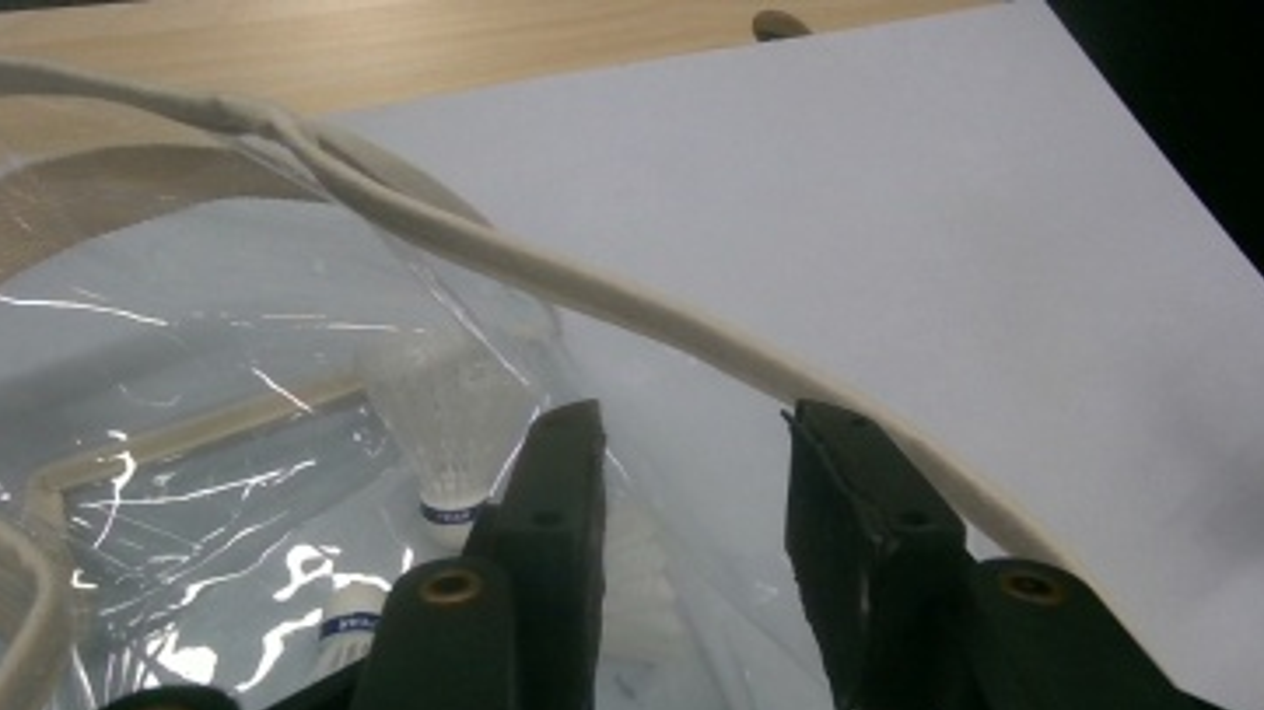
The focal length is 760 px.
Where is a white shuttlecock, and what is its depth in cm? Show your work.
Pixel: (456, 403)
Edges: (404, 447), (528, 391)
Apparent span = √((528 − 404)² + (447 − 391)²) = 136 px
Real span ≈ 5.9 cm
Depth = focal length × real span / apparent span = 760 × 5.9 / 136 = 33.0 cm
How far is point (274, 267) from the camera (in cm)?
32.0
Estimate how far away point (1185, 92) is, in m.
0.612
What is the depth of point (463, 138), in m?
0.374
